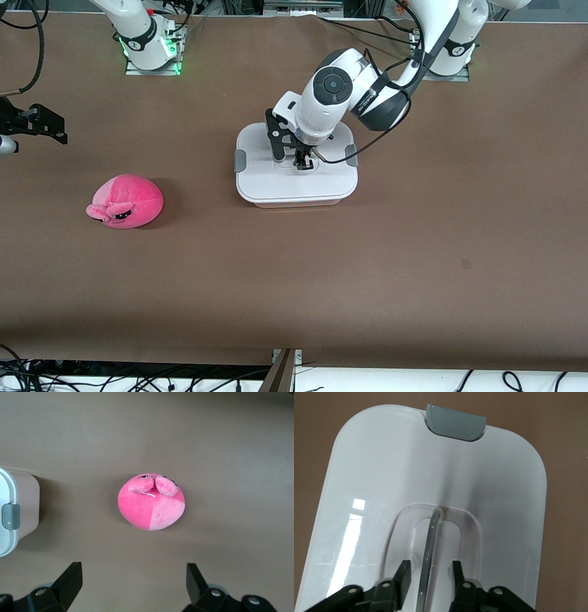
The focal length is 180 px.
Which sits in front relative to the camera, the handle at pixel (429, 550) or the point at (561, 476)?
the handle at pixel (429, 550)
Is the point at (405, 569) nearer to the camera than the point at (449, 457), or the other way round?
the point at (405, 569)
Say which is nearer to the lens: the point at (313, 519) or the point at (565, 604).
the point at (313, 519)
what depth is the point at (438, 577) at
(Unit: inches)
about 7.6 inches
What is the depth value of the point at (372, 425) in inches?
about 7.6 inches
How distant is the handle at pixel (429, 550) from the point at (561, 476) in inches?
about 13.3 inches
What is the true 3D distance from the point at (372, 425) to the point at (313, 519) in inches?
about 8.2 inches
